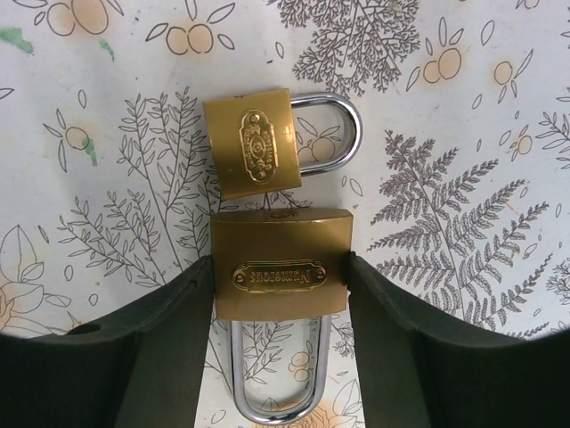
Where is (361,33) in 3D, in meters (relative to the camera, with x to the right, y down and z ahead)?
(0.028, -0.068, 0.129)

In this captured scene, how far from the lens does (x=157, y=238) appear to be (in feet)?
0.478

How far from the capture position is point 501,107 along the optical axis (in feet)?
0.476

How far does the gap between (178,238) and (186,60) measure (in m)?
0.069

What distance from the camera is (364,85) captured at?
13.5 cm

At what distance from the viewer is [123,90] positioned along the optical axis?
12.6cm

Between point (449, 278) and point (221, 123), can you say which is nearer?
point (221, 123)

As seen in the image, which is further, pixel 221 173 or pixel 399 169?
pixel 399 169

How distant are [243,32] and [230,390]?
11.4 centimetres

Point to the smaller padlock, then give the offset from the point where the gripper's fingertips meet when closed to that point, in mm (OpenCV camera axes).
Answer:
(252, 142), offset (-10, -46, -24)

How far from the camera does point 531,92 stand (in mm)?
144

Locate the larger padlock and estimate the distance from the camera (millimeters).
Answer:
(280,276), 137 millimeters

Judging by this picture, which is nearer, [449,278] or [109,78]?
[109,78]

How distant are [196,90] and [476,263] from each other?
15.0 centimetres

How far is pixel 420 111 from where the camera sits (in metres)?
0.141

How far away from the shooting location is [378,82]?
13.6 cm

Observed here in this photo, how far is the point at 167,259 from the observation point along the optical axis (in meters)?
0.149

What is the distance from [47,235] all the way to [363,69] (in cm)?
14.1

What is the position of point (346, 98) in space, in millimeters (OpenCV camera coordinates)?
(24, -47, 136)
